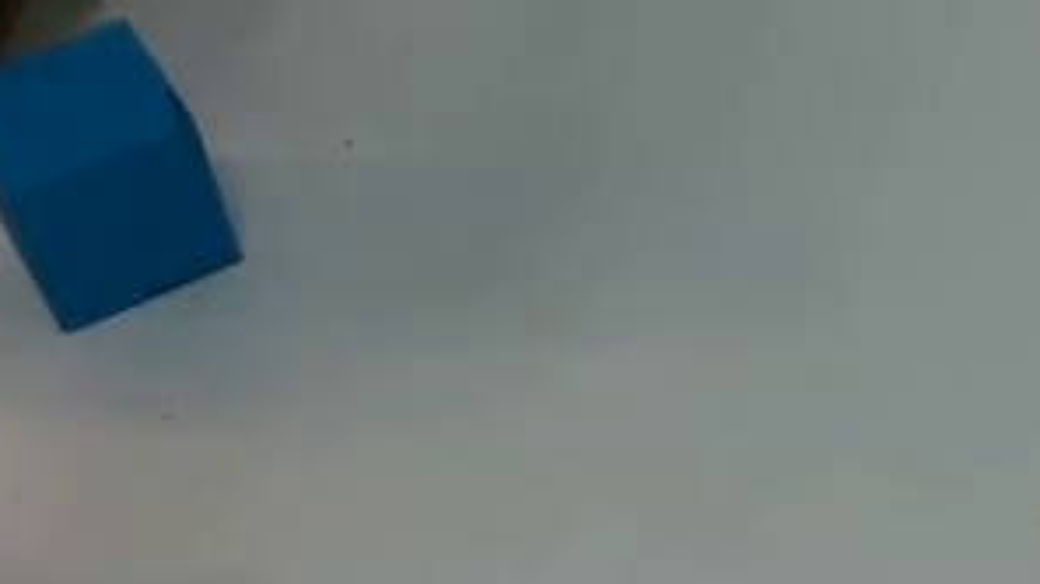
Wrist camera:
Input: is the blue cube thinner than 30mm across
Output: No
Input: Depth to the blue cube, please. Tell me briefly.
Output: Looks like 524mm.
